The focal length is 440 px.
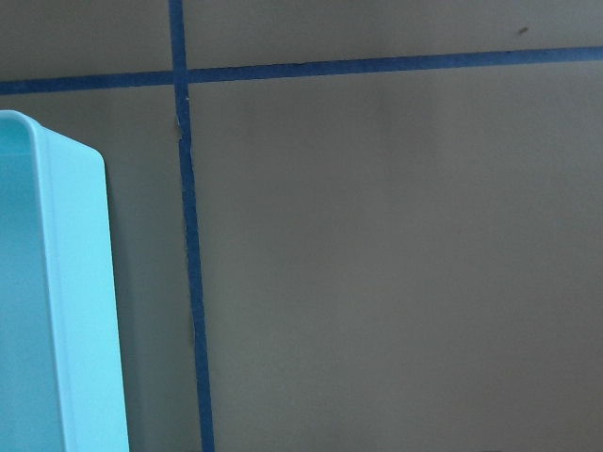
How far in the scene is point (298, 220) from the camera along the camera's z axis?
33.9 cm

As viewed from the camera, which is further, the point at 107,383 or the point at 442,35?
the point at 442,35

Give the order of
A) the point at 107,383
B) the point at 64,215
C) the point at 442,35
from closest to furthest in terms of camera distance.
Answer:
the point at 64,215 < the point at 107,383 < the point at 442,35

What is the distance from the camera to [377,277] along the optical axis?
1.123 feet

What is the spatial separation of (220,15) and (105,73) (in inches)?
3.82

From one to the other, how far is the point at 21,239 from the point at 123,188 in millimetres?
88

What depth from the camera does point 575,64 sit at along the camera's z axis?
0.334 m

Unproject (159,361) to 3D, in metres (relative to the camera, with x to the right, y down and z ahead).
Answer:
(-0.113, 0.108, 0.344)

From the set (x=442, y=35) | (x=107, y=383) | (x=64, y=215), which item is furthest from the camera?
(x=442, y=35)

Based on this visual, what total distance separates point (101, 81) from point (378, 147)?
8.52 inches

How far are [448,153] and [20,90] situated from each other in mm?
330

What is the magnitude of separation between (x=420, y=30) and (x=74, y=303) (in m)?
0.307

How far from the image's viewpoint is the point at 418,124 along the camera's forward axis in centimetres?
33.5

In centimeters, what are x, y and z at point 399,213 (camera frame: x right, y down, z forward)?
(7.5, -0.9, 33.9)

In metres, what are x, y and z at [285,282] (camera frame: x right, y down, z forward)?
(-0.014, 0.046, 0.342)

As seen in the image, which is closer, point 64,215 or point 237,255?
point 64,215

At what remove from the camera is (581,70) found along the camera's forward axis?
33.4 cm

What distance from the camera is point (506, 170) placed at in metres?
0.338

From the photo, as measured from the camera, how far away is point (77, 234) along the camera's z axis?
274 millimetres

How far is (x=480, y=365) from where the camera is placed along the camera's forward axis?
1.141ft

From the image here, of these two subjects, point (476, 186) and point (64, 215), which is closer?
point (64, 215)

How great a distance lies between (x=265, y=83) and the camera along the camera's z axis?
0.331 m

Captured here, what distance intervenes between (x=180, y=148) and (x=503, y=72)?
10.01 inches
